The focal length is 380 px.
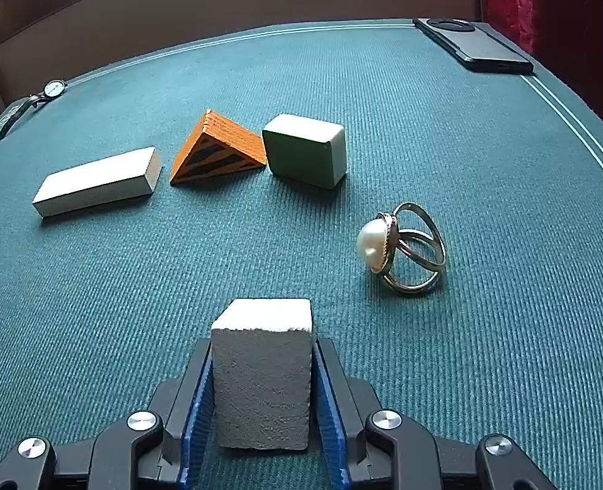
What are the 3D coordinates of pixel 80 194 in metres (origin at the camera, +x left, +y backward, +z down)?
(0.137, -0.205, -0.032)

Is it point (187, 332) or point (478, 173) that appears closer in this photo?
point (187, 332)

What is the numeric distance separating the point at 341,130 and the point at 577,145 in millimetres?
177

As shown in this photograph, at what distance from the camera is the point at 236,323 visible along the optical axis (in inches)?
4.26

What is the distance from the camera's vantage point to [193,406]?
0.08 metres

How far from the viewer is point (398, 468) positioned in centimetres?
6.3

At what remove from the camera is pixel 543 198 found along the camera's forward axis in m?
0.17

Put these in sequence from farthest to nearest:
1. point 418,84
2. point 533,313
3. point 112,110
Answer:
point 112,110 → point 418,84 → point 533,313

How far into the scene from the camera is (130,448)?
0.06 meters

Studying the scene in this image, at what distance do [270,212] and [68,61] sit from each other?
742 millimetres

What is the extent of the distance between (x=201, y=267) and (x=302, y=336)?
7.9 cm

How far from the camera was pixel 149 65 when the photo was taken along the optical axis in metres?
0.41

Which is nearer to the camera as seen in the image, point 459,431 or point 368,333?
point 459,431

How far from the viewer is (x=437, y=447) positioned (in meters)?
0.07

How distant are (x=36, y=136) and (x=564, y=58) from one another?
615mm

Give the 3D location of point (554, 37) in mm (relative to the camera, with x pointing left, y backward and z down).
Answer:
(-295, -308, -234)

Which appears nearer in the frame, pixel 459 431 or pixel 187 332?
pixel 459 431

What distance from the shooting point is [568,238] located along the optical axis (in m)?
0.15

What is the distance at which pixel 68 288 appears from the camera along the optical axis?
169 mm

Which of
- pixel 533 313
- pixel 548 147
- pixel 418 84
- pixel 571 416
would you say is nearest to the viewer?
pixel 571 416

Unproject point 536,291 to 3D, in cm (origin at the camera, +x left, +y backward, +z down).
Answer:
(-10.1, -13.8, 1.9)

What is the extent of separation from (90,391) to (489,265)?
177 mm

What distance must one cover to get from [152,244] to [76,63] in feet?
2.32
